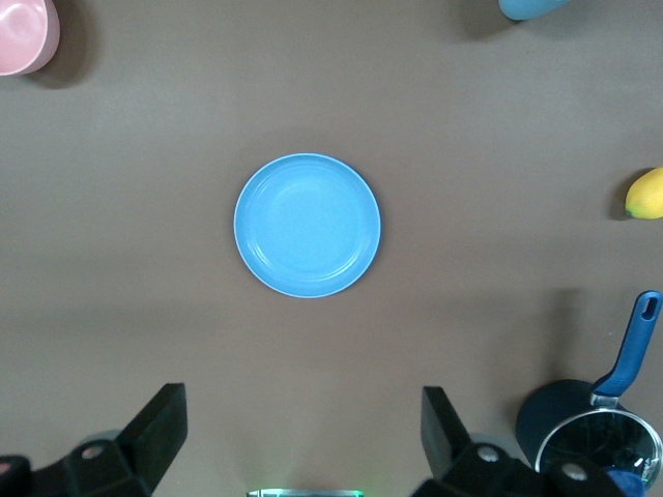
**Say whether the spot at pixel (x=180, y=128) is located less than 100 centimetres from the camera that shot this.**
Yep.

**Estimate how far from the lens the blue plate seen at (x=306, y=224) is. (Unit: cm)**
Close to 56.3 centimetres.

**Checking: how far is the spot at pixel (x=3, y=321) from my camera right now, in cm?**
About 61.5 centimetres.

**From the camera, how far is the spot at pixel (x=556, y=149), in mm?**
Approximately 538 millimetres.

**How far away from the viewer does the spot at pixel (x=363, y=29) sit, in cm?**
Roughly 50.9 centimetres from the viewpoint.

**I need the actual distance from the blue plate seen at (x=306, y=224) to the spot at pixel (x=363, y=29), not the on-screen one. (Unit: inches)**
Around 10.4 inches.

